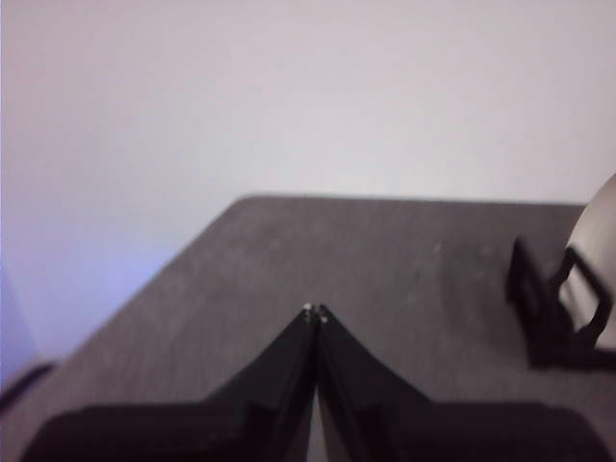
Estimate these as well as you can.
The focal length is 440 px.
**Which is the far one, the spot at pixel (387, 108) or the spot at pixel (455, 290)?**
The spot at pixel (387, 108).

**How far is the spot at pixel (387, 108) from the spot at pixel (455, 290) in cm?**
35 cm.

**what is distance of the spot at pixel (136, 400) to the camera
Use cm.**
40 cm.

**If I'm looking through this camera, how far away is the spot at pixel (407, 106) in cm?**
74 cm.

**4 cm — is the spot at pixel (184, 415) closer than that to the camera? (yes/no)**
No.

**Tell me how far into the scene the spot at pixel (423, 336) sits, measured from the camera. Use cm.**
46 cm.

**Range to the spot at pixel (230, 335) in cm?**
48 cm.

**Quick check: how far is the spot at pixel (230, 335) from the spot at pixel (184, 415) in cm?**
44 cm.

